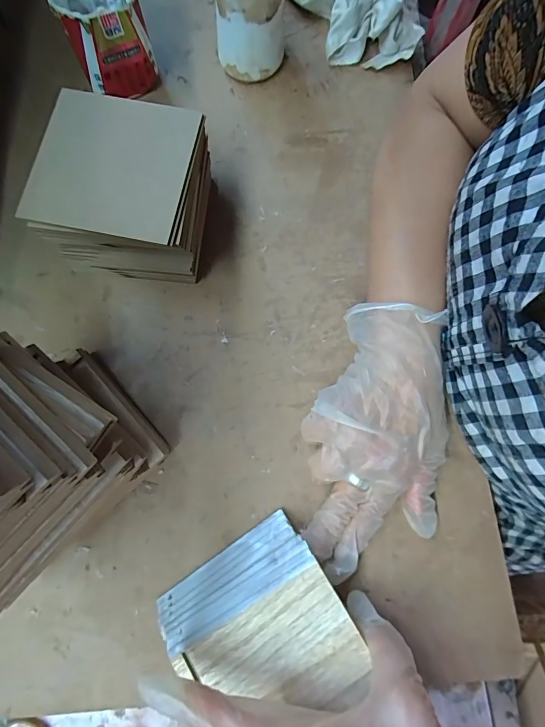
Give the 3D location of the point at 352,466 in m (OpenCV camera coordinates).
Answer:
(0.053, 0.070, 0.254)

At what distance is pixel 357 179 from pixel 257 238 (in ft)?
0.362

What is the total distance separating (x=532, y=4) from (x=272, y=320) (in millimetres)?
235

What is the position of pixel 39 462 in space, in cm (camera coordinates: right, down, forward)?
(-8.6, 3.6, 13.1)

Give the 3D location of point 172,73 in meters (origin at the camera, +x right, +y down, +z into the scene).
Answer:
(-0.099, -0.284, 0.345)

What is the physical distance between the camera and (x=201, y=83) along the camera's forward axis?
1.128 ft

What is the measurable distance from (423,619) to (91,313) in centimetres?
34.4

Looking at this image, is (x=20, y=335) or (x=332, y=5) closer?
(x=20, y=335)

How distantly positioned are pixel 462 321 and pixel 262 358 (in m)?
0.146

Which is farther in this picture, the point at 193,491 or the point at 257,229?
the point at 257,229

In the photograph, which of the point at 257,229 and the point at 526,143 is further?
the point at 257,229

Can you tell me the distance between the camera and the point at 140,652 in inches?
10.05

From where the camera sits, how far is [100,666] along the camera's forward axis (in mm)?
252

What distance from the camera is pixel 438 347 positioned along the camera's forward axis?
0.854 ft

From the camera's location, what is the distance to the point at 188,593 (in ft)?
0.843

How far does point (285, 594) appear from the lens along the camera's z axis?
0.767 ft

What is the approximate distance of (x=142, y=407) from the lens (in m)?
0.289

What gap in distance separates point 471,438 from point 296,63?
38.2cm

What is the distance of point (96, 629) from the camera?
257mm

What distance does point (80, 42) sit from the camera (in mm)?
277

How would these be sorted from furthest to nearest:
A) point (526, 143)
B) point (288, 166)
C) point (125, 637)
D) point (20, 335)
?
point (288, 166)
point (20, 335)
point (125, 637)
point (526, 143)

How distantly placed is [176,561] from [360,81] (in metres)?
0.458

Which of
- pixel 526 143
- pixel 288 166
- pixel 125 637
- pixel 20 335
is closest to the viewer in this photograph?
pixel 526 143
